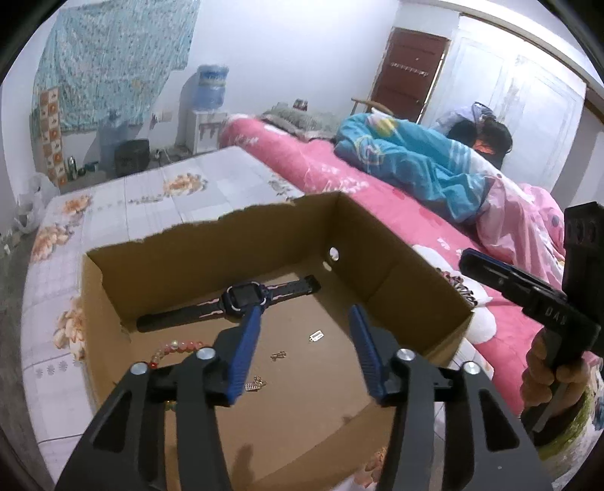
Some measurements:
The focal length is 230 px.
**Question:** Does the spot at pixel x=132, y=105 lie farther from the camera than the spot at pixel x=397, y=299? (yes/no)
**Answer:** Yes

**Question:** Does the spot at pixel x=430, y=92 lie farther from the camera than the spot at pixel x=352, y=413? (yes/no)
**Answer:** Yes

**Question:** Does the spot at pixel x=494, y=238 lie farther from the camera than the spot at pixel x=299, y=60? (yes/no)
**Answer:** No

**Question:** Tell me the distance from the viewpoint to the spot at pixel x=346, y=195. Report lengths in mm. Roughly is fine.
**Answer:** The spot at pixel x=346, y=195 sits about 285 mm away.

